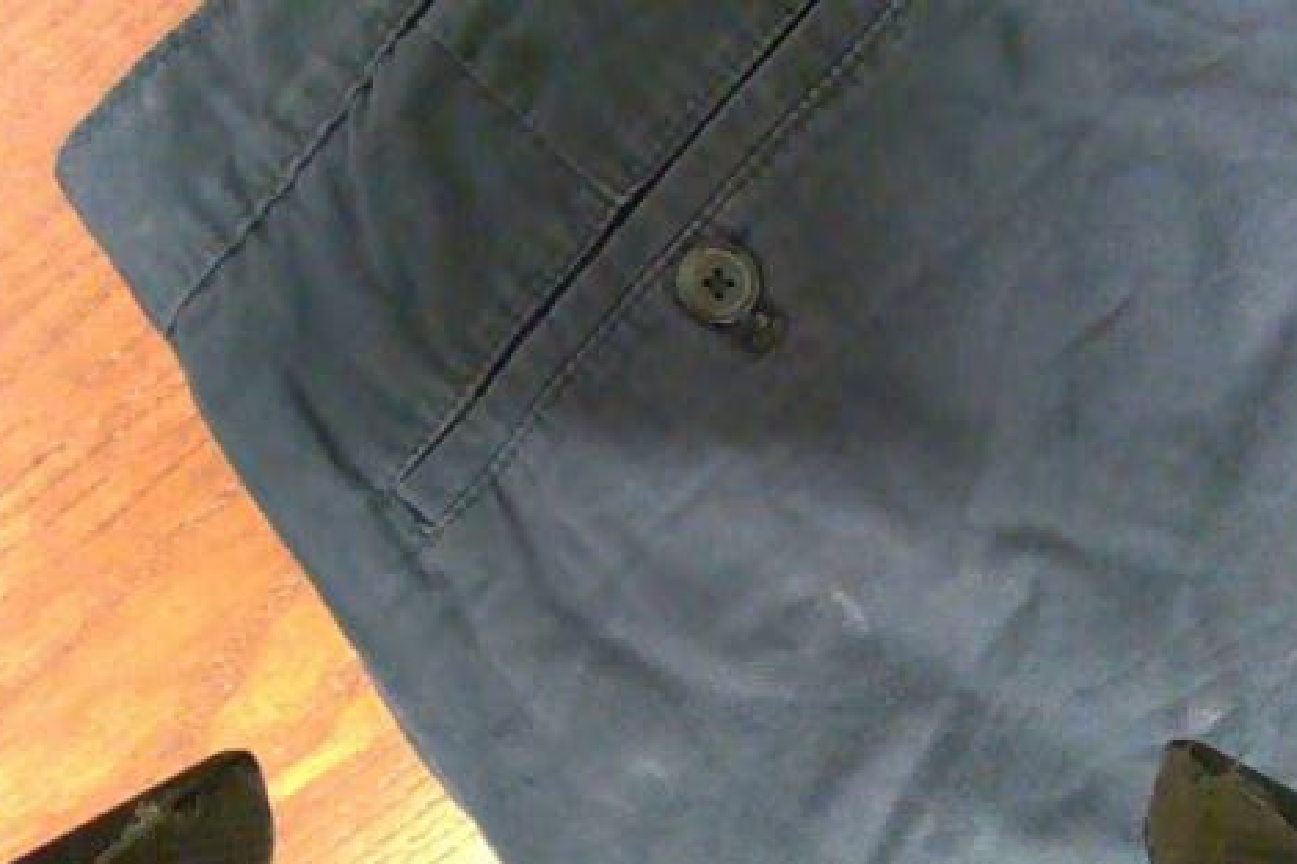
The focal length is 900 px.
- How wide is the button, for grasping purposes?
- Around 0.6 inches, I'd say.
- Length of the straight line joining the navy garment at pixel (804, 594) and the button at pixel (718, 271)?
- It's about 2.4 inches.
